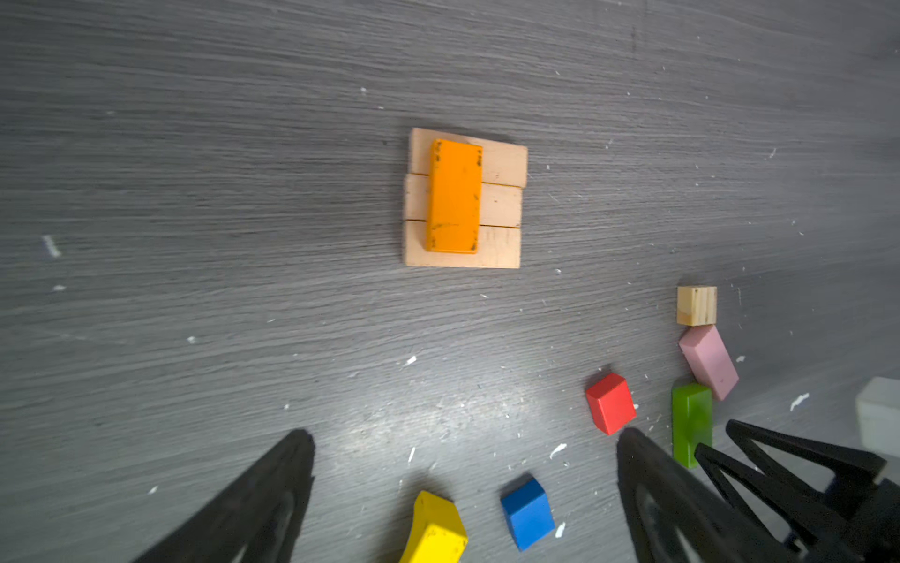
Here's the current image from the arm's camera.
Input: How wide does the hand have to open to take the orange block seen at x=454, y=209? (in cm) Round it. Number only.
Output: 3
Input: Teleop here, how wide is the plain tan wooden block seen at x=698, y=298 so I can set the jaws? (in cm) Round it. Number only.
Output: 3
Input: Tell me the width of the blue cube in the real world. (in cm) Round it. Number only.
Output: 3
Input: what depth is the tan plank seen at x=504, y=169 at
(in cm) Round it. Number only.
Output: 20
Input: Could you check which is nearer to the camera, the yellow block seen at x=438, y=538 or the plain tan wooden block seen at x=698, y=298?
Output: yellow block
